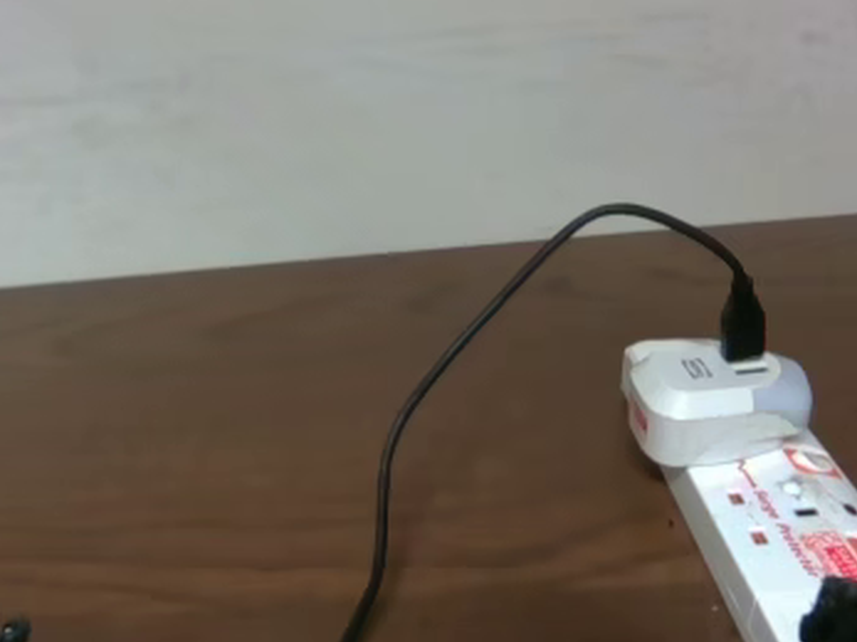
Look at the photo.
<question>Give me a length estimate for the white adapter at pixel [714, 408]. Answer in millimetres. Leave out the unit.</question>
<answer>72</answer>
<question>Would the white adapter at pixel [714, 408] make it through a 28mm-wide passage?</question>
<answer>No.</answer>
